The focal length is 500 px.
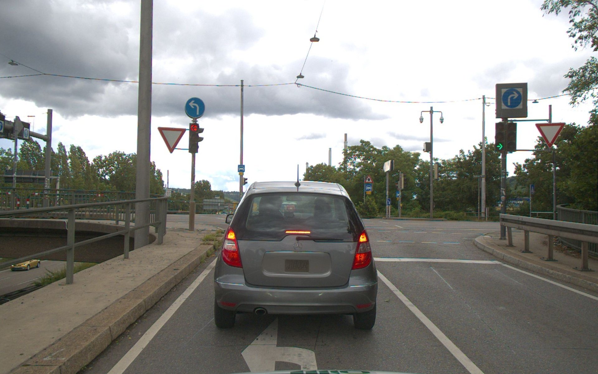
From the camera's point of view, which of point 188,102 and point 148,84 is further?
point 188,102

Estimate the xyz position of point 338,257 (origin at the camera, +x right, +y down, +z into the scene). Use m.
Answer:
(0.35, 0.71, 5.06)

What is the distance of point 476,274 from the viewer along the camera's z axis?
9.35m

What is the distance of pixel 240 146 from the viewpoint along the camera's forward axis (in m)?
46.2

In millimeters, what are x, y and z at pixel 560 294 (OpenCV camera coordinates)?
(3905, 1607, 7658)

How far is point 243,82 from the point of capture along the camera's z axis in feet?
153

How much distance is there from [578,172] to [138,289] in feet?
48.2

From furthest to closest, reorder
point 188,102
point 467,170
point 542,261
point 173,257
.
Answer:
1. point 467,170
2. point 188,102
3. point 542,261
4. point 173,257

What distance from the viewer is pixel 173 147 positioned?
1504 cm

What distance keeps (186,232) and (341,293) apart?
34.5 feet

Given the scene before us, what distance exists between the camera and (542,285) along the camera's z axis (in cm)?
842

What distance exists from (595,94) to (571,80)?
117cm

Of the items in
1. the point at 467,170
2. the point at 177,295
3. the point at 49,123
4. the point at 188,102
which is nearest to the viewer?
the point at 177,295

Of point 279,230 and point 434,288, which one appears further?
point 434,288

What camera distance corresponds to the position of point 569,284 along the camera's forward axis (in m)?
8.49

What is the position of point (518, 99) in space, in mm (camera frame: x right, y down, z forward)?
(6568, -2472, 15378)

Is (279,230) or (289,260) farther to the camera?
(279,230)

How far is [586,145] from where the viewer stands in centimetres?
1501

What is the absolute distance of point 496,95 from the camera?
1545 cm

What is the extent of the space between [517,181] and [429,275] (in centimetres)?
4773

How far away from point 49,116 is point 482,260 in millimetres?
38978

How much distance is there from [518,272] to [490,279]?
4.30 feet

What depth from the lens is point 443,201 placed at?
50.6m
